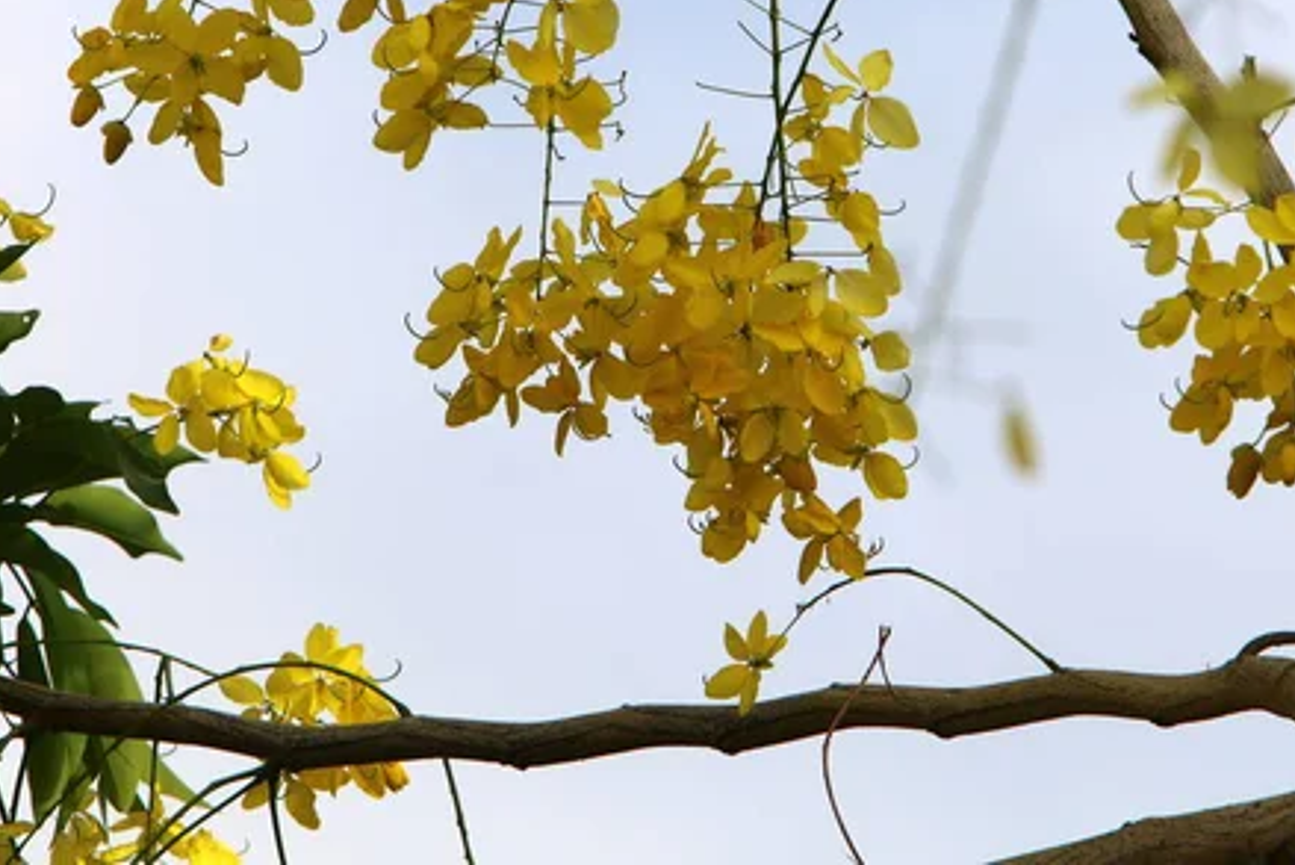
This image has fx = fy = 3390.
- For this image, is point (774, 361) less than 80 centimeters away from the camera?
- No.
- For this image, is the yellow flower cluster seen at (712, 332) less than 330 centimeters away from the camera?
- Yes.
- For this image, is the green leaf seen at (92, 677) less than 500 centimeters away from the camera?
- Yes.
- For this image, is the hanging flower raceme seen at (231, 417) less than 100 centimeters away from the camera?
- No.
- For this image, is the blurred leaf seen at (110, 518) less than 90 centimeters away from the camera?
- No.
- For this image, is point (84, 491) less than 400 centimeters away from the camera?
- Yes.
